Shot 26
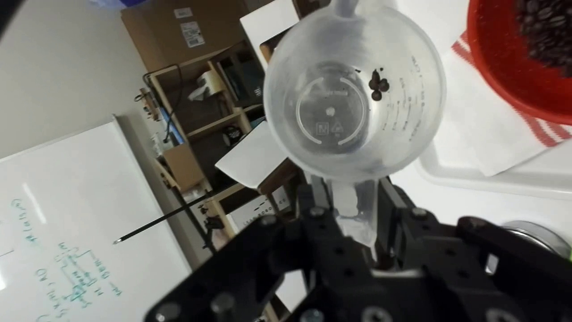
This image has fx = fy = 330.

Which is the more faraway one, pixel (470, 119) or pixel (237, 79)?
pixel (237, 79)
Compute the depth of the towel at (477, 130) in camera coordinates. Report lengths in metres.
0.39
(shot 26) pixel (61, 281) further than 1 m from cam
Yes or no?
yes
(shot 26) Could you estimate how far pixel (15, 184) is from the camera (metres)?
1.98
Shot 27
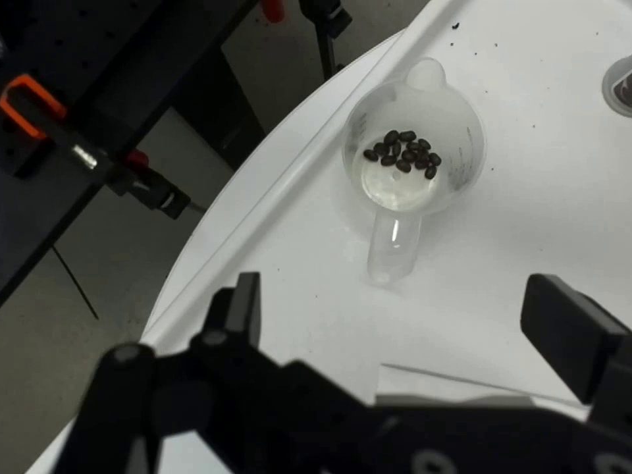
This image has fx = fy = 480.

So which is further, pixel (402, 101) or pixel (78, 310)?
pixel (78, 310)
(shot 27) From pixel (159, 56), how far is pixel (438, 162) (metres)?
0.21
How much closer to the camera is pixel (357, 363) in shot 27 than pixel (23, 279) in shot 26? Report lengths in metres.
1.60
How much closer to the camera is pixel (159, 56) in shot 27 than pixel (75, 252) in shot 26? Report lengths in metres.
1.73
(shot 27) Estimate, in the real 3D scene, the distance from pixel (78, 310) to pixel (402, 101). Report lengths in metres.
1.15
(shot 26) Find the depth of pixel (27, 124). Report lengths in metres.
2.03
